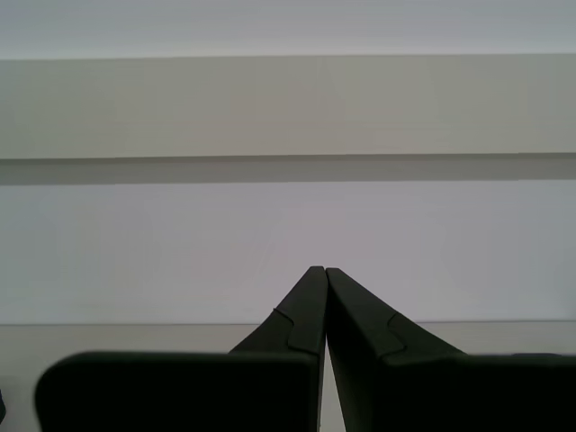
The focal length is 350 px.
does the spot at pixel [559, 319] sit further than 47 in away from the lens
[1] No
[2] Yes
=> [1]
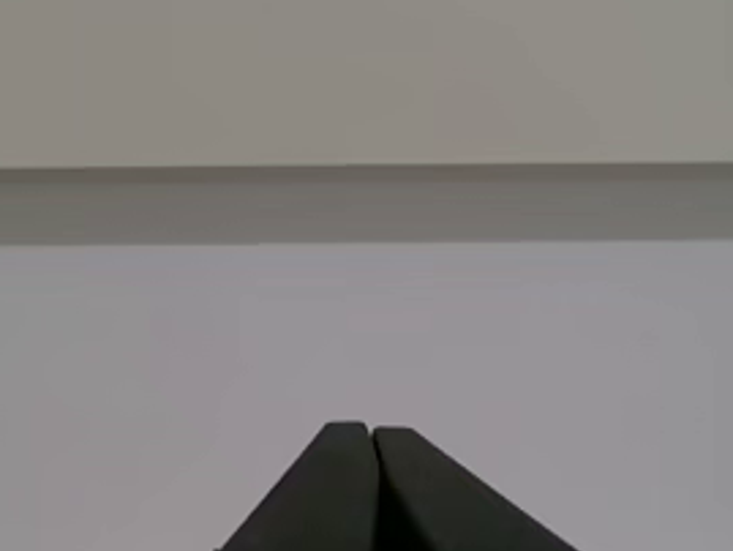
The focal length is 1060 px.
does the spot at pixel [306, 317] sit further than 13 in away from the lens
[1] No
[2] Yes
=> [2]
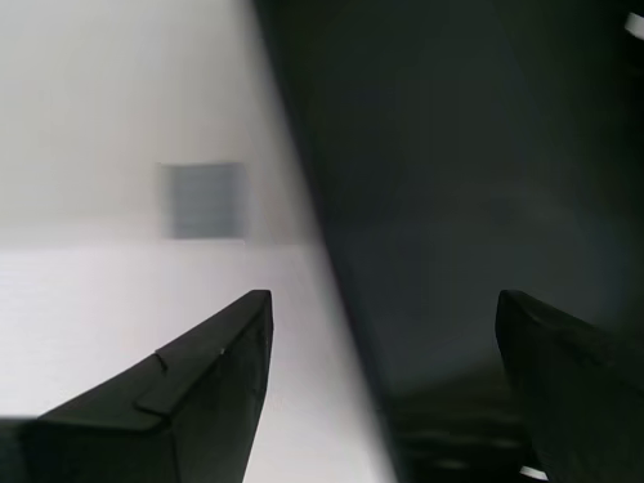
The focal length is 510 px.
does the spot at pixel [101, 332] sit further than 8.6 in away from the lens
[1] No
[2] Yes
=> [1]
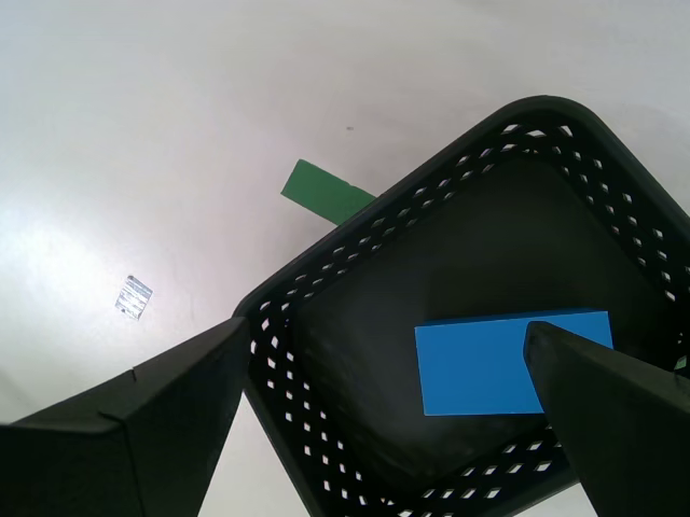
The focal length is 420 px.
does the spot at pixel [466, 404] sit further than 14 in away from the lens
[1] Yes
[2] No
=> [2]
